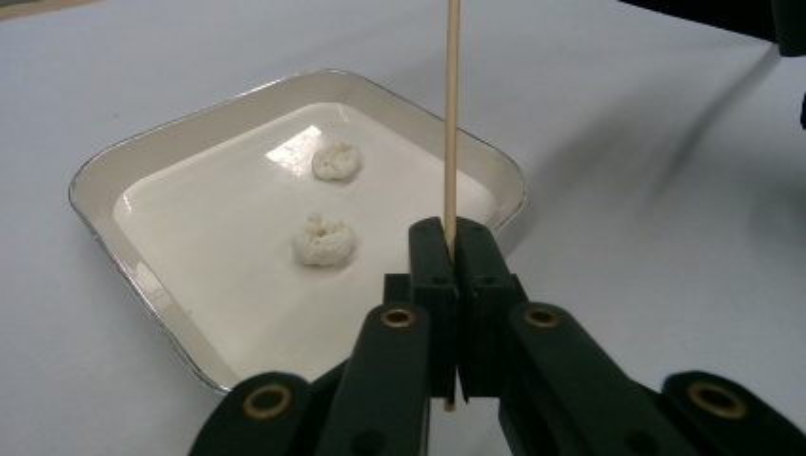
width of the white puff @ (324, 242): 23 millimeters
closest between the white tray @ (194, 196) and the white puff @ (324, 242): The white puff
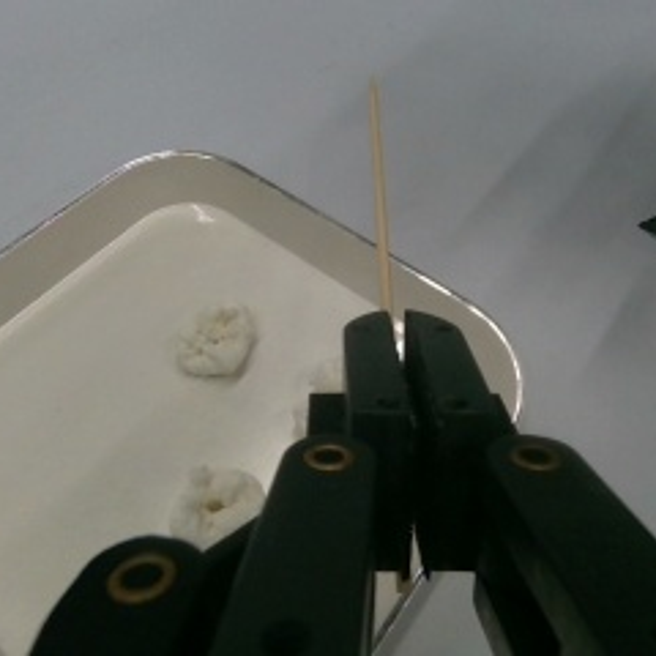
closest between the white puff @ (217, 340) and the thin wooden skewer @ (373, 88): The white puff
